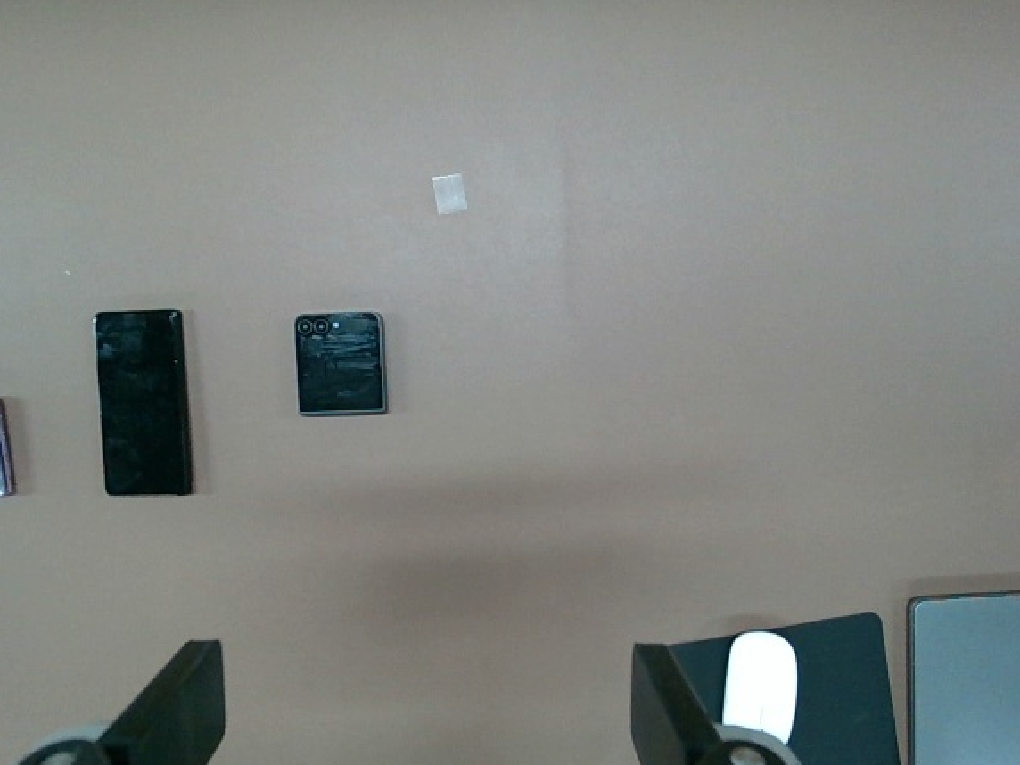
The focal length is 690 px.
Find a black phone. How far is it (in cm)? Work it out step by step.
Location: (139, 346)
Endpoints: (137, 310), (149, 493)
Size in pixels = √((149 - 137)² + (493 - 310)²) = 183 px
Physical size ≈ 15.6 cm
Distance from the camera = focal length · physical size / size in pixels = 690 · 15.6 / 183 = 58.8 cm
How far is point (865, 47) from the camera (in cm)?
52.9
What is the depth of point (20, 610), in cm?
61.6
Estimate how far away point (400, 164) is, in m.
0.555
